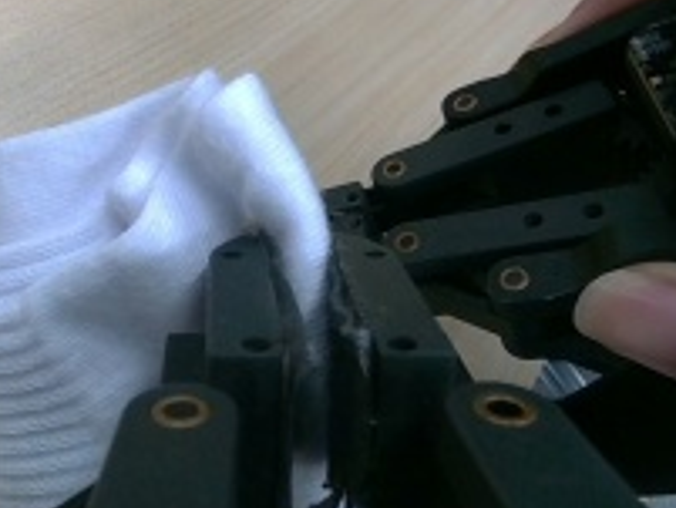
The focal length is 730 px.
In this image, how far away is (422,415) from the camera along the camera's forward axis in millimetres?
76

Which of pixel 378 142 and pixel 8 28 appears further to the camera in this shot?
pixel 378 142

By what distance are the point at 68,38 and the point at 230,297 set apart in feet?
0.37

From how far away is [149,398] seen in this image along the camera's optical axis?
0.225ft

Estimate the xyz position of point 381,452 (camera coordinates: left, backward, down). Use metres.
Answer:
(-0.004, -0.076, 0.020)

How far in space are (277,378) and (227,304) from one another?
13 mm

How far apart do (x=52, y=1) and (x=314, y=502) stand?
0.14 meters

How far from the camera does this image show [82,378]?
0.10 metres

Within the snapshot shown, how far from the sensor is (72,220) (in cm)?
10.7

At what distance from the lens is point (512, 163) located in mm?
152

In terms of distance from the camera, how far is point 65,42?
0.555 feet

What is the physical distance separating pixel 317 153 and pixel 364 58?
50mm

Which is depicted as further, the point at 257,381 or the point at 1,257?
the point at 1,257

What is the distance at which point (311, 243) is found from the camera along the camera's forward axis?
10.2cm

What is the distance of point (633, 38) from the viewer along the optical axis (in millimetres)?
145

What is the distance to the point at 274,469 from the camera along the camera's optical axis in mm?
78

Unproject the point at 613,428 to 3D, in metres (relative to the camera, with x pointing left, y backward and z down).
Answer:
(-0.152, -0.432, 0.098)

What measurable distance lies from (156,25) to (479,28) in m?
0.16

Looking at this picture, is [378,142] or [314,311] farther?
[378,142]

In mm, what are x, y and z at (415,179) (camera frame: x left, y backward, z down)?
(-15, -154, -15)

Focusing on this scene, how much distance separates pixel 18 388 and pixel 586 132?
11.4 cm

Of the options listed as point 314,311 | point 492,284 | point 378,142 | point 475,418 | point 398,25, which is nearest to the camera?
point 475,418

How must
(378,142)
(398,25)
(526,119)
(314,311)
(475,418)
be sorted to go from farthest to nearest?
(398,25)
(378,142)
(526,119)
(314,311)
(475,418)
